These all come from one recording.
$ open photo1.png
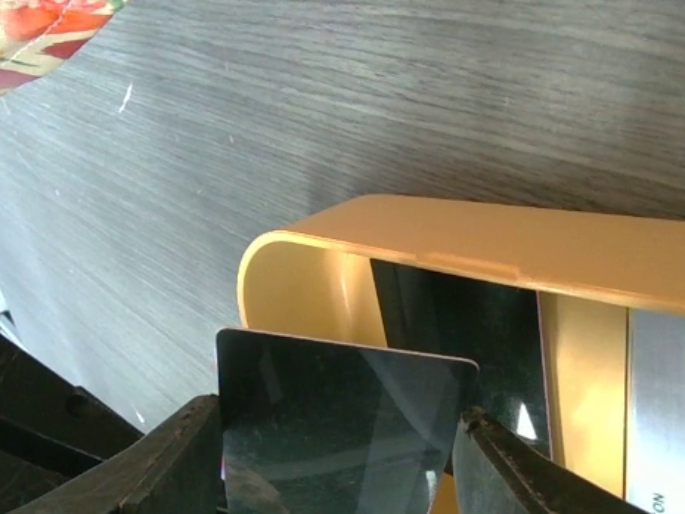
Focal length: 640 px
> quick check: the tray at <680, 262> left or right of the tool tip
Right
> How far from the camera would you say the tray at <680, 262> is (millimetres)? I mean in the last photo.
~108 mm
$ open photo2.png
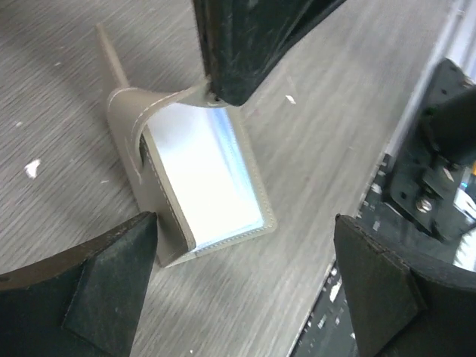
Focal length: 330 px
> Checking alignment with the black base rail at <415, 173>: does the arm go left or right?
Right
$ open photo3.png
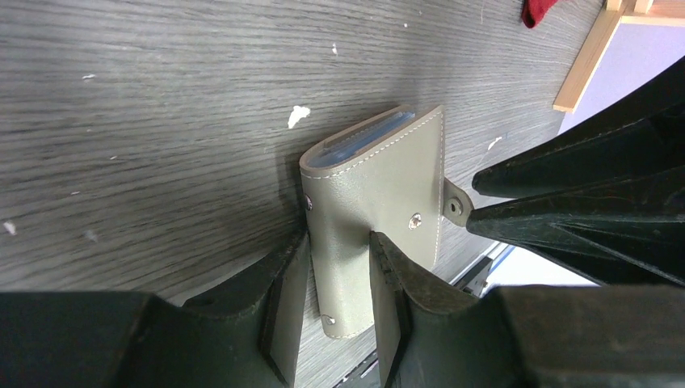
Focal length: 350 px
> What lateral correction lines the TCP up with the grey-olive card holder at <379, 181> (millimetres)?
Right 18 mm
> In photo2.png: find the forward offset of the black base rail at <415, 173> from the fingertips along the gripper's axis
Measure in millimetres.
~108 mm
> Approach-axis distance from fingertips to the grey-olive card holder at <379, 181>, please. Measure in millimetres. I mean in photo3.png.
~13 mm
